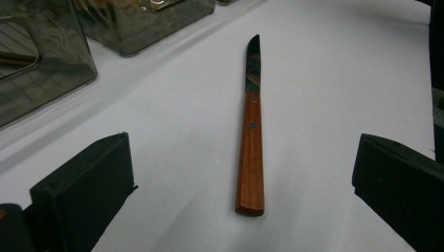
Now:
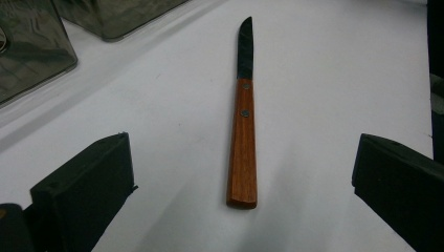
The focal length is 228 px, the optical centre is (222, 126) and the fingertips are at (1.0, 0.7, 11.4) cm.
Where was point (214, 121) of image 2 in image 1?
[223, 132]
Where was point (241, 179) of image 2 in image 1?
[249, 187]
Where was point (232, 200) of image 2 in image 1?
[241, 207]
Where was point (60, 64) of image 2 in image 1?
[81, 77]
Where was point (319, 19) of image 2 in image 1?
[324, 37]
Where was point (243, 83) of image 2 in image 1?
[251, 97]
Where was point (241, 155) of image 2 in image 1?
[249, 165]
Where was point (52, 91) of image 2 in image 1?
[74, 102]
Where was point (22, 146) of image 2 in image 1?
[46, 152]
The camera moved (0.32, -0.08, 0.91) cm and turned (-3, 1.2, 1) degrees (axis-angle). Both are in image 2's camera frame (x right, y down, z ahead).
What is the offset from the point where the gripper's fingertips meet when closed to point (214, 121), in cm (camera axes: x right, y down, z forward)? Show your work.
Match in image 1: (223, 132)
Lens distortion: small
With the camera's turn undone = (223, 132) rotated by (3, -1.2, -1) degrees = (218, 120)
Parallax in x = 218 − 214 = 4 px, too small to triangulate
Depth ≈ 15.9 cm
Right of the camera = (x − centre x) × depth / focal length = (214 − 222) × 15.9 / 228 = -0.6 cm
Down from the camera = (y − centre y) × depth / focal length = (121 − 126) × 15.9 / 228 = -0.3 cm
From the fingertips = (right, down, depth) − fingertips = (-0.6, -0.3, 15.9) − (1.0, 0.7, 11.4) = (-1.6, -1.0, 4.5) cm
Is that point where the fingertips would close? no
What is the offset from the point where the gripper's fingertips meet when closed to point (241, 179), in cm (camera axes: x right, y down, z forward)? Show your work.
Match in image 1: (249, 187)
Lens distortion: small
With the camera's turn undone = (249, 187) rotated by (3, -1.2, -1) degrees = (245, 174)
Parallax in y = 174 − 179 = -5 px, too small to triangulate
Depth ≈ 12.6 cm
Right of the camera = (x − centre x) × depth / focal length = (241 − 222) × 12.6 / 228 = 1.1 cm
Down from the camera = (y − centre y) × depth / focal length = (179 − 126) × 12.6 / 228 = 2.9 cm
From the fingertips = (right, down, depth) − fingertips = (1.1, 2.9, 12.6) − (1.0, 0.7, 11.4) = (0.1, 2.2, 1.2) cm
Is that point where the fingertips would close? no
